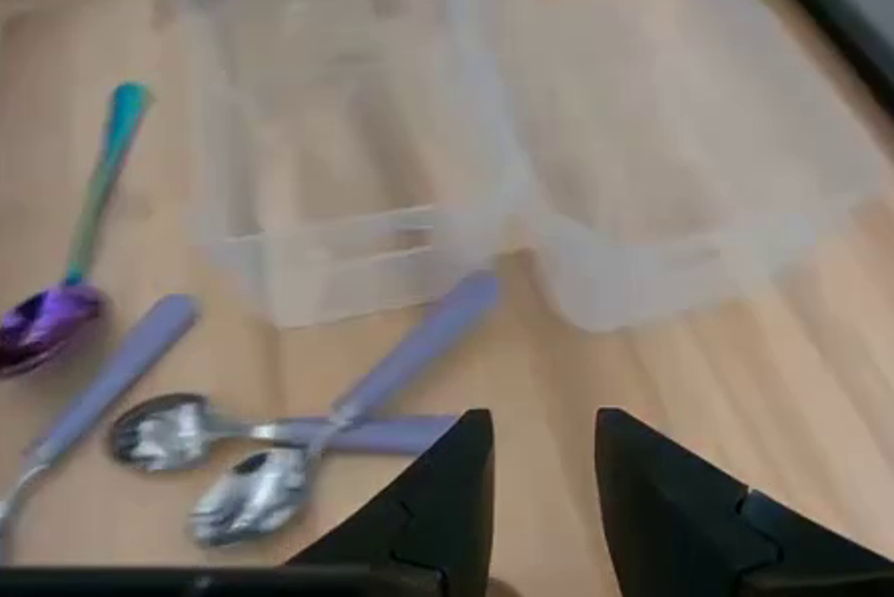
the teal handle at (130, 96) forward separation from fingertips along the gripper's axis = 315 millimetres
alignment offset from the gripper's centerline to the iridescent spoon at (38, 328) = 215 millimetres left and 49 millimetres down
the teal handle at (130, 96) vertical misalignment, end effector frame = 46 millimetres up
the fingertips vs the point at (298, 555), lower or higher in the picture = higher
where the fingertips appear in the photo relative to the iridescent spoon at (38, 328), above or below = below
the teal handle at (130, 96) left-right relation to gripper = left
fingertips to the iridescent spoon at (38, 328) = 281 millimetres
